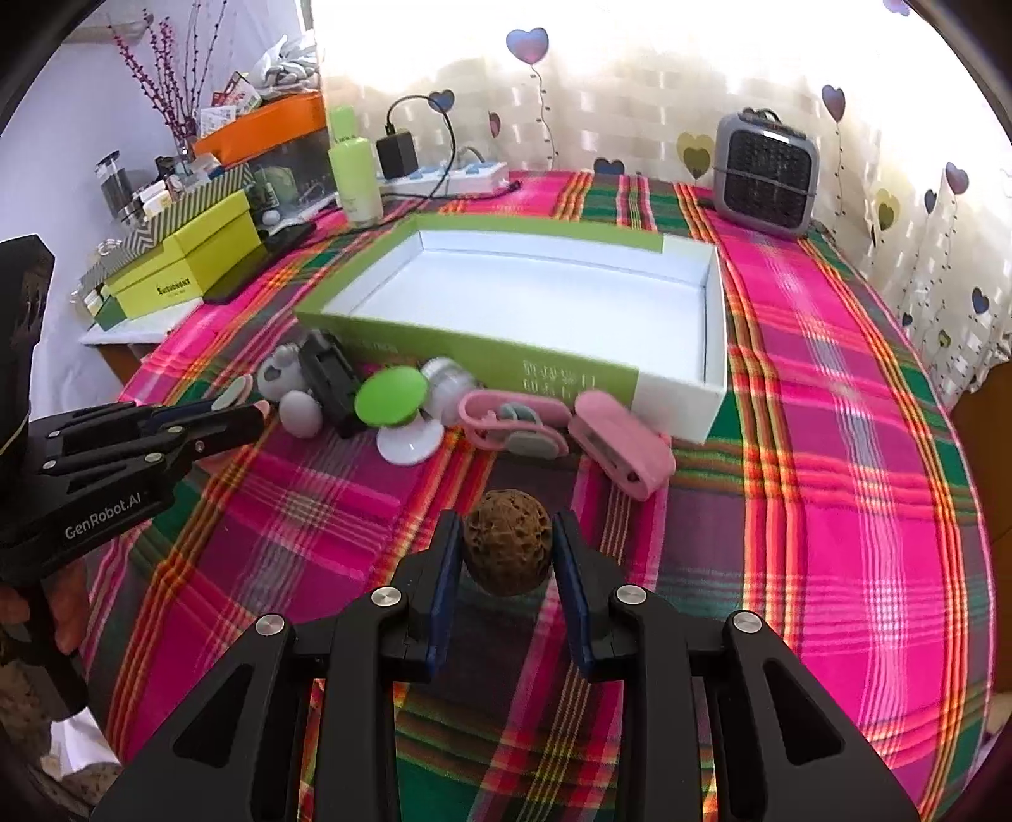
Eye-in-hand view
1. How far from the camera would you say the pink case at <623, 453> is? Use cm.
14.1 centimeters
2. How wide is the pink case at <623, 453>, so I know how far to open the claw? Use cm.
2.5 centimeters
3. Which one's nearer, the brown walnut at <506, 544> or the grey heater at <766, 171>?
The brown walnut
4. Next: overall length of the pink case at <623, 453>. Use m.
0.047 meters
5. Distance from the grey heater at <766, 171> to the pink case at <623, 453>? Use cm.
37.3 centimeters
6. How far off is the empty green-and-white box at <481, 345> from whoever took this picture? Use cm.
17.5 centimeters
